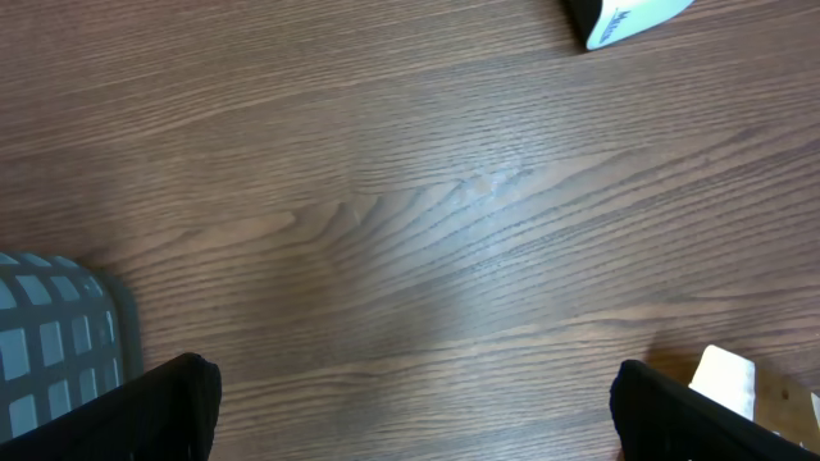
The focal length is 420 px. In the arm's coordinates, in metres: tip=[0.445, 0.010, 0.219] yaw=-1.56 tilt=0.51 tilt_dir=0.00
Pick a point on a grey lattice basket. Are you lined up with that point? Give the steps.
Grey lattice basket: pixel (69, 325)
Where the gripper would land: (407, 292)
Error right in the picture ≈ -0.191 m
Error up in the picture ≈ -0.014 m
Picture right, in the arm's axes = (cos(yaw), sin(yaw)) = (cos(-1.56), sin(-1.56)) = (0.011, -1.000)
Picture up, in the arm's axes = (-sin(yaw), cos(yaw)) = (1.000, 0.011)
Move = error right × picture right + error up × picture up = -0.191 × (0.011, -1.000) + (-0.014) × (1.000, 0.011) = (-0.016, 0.191) m
Target = tip + move = (0.445, 0.010) + (-0.016, 0.191) = (0.429, 0.201) m
Length of the move = √((-0.016)² + 0.191²) = 0.192 m
Lined up (within 0.02 m)? 0.192 ≥ 0.02, so no
